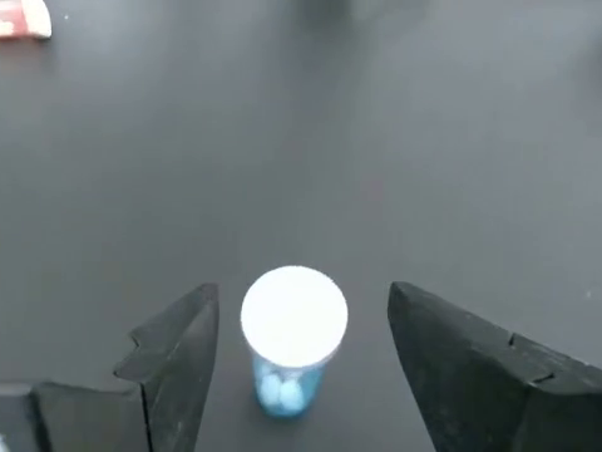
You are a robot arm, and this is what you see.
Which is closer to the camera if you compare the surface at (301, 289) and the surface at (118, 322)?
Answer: The surface at (301, 289)
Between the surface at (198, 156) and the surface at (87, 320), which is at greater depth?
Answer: The surface at (198, 156)
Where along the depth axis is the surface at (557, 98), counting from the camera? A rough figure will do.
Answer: Roughly 284 millimetres
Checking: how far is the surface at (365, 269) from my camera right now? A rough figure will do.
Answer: Roughly 189 millimetres
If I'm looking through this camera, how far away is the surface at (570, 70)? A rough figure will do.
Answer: Roughly 306 millimetres
